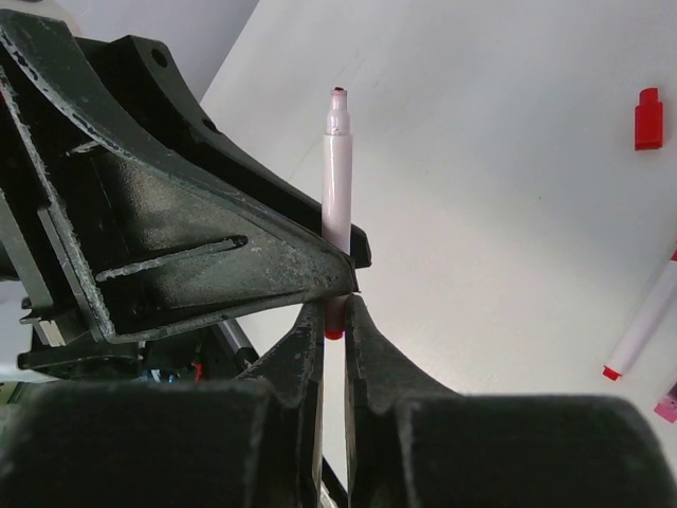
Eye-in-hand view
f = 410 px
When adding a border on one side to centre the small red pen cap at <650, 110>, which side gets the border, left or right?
Right.
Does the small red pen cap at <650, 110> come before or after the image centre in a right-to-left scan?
Before.
